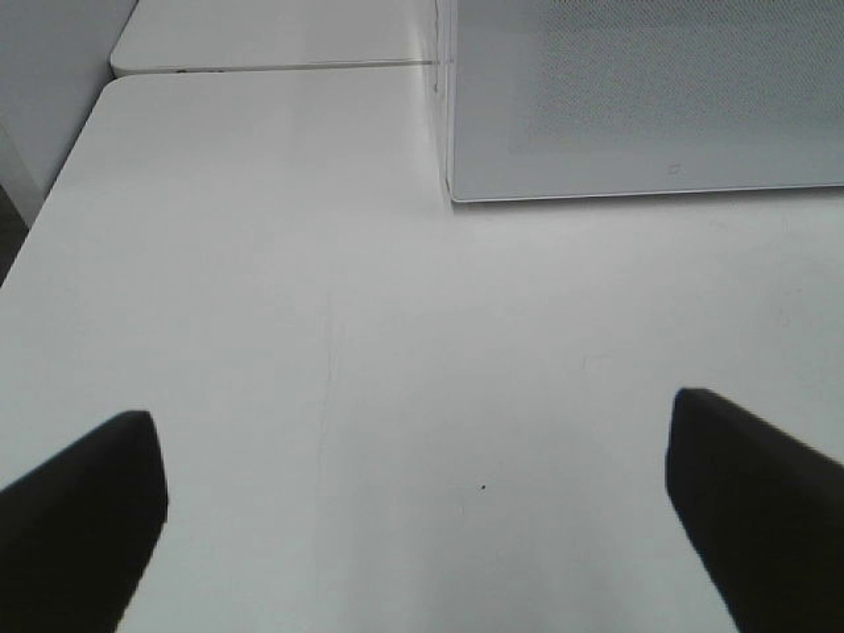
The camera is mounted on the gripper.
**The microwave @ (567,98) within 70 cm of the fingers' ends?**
yes

